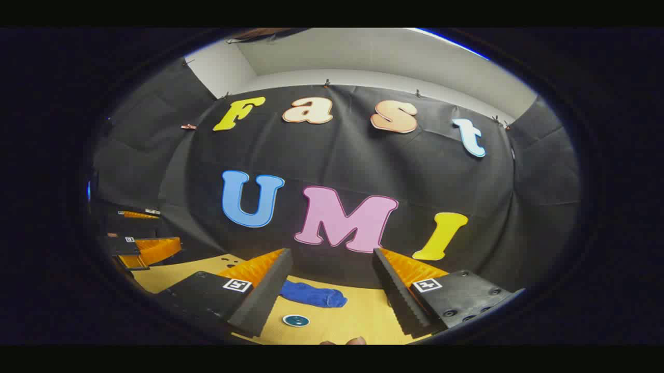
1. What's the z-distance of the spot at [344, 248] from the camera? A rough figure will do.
59 cm
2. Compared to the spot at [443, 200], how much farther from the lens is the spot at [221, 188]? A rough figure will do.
12 cm
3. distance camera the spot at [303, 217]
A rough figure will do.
60 cm
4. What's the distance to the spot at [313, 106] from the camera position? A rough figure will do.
60 cm
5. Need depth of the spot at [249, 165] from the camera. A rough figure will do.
62 cm
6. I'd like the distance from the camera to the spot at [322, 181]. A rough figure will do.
58 cm
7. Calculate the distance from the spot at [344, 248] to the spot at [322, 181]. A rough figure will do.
30 cm
